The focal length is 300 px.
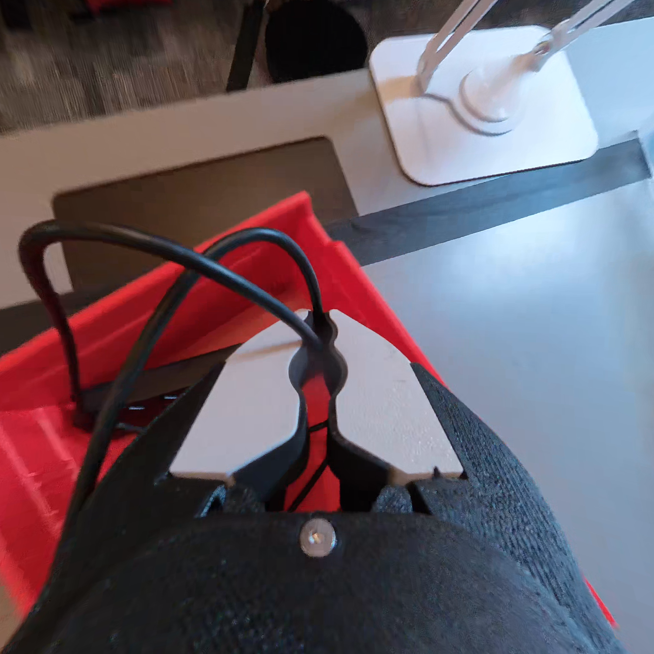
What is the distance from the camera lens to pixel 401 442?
70 millimetres

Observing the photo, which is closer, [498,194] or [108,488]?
[108,488]

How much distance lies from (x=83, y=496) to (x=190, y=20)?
165.8 centimetres

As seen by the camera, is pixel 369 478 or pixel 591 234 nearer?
pixel 369 478

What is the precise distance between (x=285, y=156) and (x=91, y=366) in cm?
24.0

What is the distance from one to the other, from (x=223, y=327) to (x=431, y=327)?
0.610 ft

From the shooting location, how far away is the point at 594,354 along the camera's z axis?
0.962ft

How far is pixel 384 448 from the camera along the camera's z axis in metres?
0.069

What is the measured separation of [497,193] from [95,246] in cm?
38.2

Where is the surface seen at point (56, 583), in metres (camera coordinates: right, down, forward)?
(-0.043, 0.041, 0.045)

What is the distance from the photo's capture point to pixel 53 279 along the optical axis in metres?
0.241

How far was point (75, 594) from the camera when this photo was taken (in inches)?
1.73

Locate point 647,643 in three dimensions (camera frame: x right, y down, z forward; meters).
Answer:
(0.267, 0.265, 0.249)

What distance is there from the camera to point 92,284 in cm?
24.5

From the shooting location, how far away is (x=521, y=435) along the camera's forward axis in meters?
0.270

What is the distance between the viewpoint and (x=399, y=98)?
1.020 feet

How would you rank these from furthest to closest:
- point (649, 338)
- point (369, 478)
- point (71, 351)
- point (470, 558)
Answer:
point (649, 338)
point (71, 351)
point (369, 478)
point (470, 558)

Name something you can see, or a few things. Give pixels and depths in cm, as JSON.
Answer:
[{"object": "red bin", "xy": [22, 459], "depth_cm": 15.5}, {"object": "black hub", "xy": [137, 402], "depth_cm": 19.1}]
